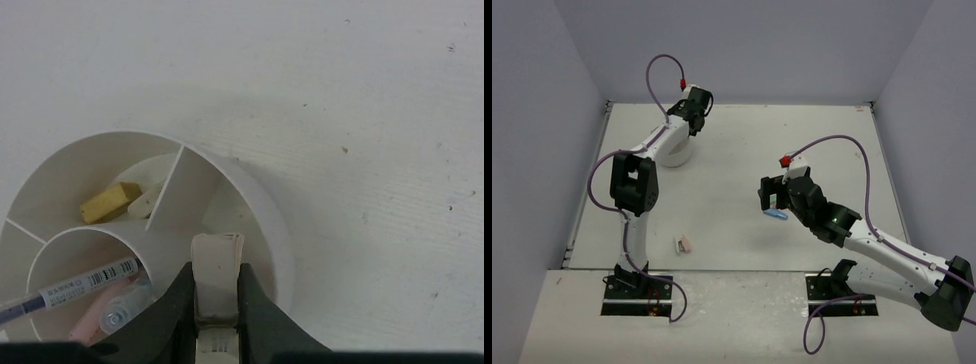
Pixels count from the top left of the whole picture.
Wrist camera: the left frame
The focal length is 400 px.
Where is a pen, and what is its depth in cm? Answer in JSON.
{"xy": [29, 307], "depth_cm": 16.4}
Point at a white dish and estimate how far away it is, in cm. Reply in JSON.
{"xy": [264, 223], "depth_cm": 17.6}
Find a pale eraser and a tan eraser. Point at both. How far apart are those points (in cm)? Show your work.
Pale eraser: pixel (217, 255), depth ≈ 13.2 cm
Tan eraser: pixel (108, 202), depth ≈ 23.4 cm
Difference in the image plane ≈ 7.3 cm
Depth difference = 23.4 - 13.2 = 10.2 cm
Distance = sqrt(difference in the image plane^2 + depth difference^2) = sqrt(7.3^2 + 10.2^2) = 12.5 cm
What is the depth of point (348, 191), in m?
0.24
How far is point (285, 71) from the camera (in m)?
0.25
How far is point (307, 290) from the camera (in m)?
0.26
